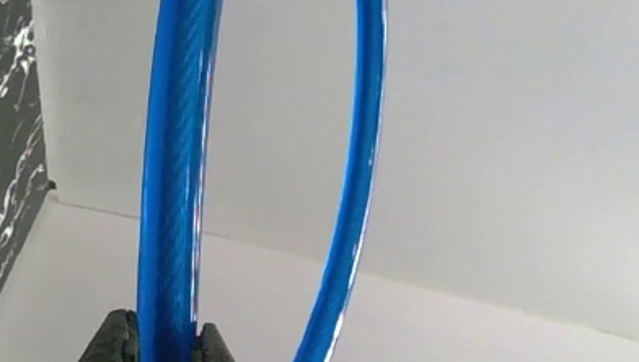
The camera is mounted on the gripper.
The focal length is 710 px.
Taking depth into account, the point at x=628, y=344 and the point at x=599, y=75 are 419 millimeters apart.
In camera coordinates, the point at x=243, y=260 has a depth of 918 millimeters.
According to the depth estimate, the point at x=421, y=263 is 914 millimeters from the camera.
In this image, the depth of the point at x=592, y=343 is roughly 951 millimeters.
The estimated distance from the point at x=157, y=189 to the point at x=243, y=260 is 799 millimeters.
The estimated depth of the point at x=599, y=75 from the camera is 705 millimeters.
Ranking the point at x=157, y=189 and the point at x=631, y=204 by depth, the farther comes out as the point at x=631, y=204.
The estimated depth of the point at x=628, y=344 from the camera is 962 millimeters.
